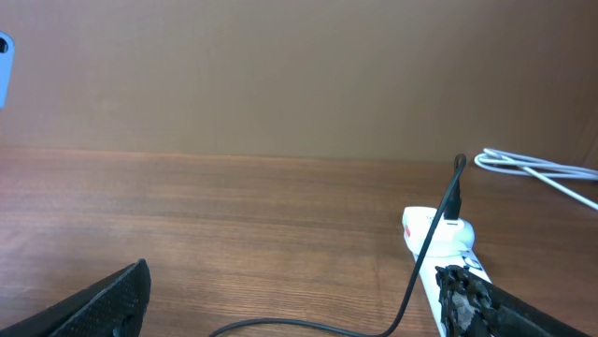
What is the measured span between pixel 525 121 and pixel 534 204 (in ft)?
0.607

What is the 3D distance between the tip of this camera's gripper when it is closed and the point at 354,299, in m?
0.251

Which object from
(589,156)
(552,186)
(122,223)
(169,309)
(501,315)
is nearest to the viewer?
(501,315)

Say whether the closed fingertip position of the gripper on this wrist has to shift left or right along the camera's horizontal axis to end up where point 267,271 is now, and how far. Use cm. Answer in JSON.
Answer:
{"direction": "left", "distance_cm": 3.2}

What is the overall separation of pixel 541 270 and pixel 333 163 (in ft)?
1.198

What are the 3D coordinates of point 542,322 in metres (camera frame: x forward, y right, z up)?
(0.061, 0.050, -0.031)

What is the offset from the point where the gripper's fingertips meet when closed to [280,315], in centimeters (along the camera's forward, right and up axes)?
(20.3, -1.5, -11.1)

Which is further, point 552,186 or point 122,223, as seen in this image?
point 552,186

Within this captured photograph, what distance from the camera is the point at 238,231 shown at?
16.43 inches

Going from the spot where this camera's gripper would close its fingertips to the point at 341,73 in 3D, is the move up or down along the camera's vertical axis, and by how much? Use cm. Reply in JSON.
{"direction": "up", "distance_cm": 21.1}

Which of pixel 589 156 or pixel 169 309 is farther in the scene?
pixel 589 156

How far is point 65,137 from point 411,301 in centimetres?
75.5

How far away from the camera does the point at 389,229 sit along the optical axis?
0.422m

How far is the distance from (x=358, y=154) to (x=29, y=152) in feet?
2.359

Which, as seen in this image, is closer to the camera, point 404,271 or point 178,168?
point 404,271

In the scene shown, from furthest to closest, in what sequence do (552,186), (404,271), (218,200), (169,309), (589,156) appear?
1. (589,156)
2. (552,186)
3. (218,200)
4. (404,271)
5. (169,309)

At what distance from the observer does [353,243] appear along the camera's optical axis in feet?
1.295

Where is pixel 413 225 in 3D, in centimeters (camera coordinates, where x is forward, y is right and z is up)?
(38.9, 15.1, -7.4)

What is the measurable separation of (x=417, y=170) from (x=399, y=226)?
0.199 m

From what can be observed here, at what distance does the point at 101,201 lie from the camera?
48.3 centimetres

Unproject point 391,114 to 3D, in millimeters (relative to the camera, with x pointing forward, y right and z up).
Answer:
(593, 186, 104)

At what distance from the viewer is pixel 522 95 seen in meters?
0.557

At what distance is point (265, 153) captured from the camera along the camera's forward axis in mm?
649

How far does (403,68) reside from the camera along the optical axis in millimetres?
553

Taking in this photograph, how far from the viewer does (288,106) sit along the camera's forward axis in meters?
0.600

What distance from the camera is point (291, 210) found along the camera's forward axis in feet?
1.531

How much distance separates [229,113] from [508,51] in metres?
0.525
